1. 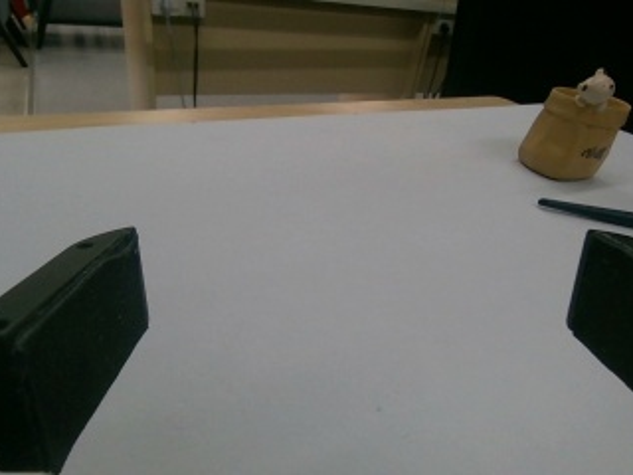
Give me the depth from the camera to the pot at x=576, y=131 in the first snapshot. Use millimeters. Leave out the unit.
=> 410
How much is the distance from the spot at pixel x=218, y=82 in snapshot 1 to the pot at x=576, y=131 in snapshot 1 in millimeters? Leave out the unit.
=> 1446
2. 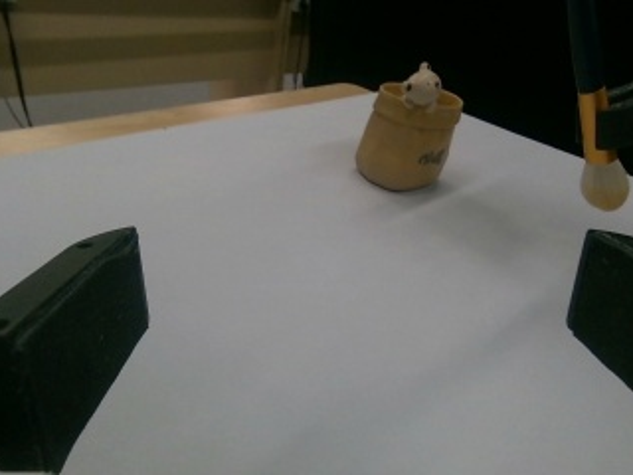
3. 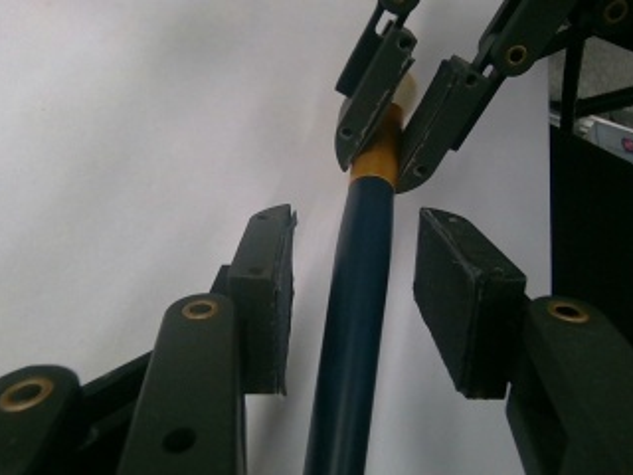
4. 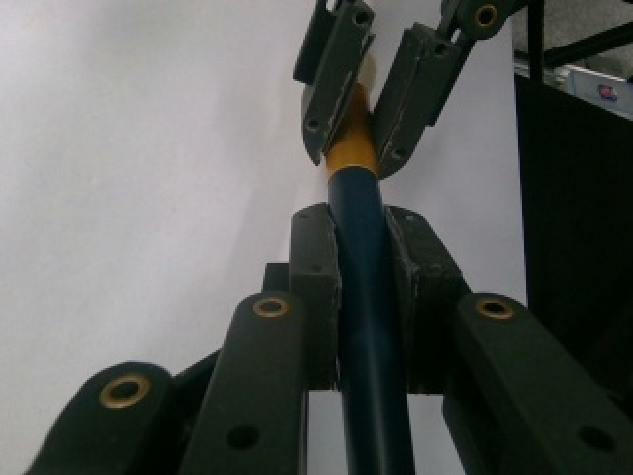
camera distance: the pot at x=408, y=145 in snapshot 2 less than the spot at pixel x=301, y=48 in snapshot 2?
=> Yes.
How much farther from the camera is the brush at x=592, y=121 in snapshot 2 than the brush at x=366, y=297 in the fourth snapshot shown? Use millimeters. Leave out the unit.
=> 153
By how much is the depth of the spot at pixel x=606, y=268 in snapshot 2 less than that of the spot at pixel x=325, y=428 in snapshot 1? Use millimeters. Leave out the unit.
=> 94
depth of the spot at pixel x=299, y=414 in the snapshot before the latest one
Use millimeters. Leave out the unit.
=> 127
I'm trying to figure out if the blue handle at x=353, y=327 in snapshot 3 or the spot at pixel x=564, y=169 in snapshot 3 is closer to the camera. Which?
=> blue handle at x=353, y=327 in snapshot 3
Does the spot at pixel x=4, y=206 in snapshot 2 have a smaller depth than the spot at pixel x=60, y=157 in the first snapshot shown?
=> Yes.
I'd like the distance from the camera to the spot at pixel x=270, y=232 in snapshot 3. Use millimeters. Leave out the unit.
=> 90
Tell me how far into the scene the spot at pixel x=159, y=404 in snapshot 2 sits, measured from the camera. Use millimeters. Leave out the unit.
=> 186
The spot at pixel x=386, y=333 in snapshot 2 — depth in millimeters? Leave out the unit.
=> 241
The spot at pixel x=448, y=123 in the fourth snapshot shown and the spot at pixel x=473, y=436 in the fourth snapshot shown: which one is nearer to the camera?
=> spot at pixel x=473, y=436 in the fourth snapshot shown
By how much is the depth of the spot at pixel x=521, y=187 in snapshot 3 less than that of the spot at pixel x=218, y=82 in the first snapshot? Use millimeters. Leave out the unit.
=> 1436
